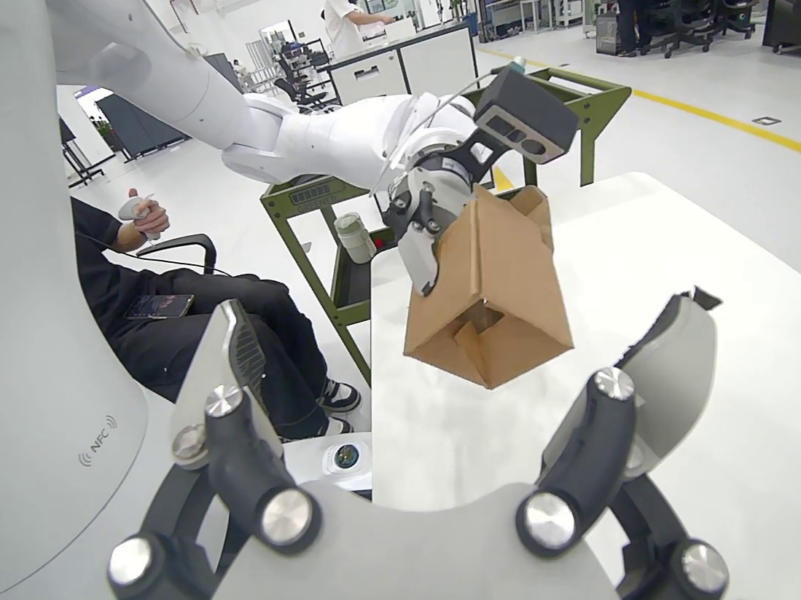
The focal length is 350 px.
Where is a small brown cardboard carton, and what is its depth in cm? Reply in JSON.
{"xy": [482, 342], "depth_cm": 24.8}
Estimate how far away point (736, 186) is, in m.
1.591
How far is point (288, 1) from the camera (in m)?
5.262
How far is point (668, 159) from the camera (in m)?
1.912
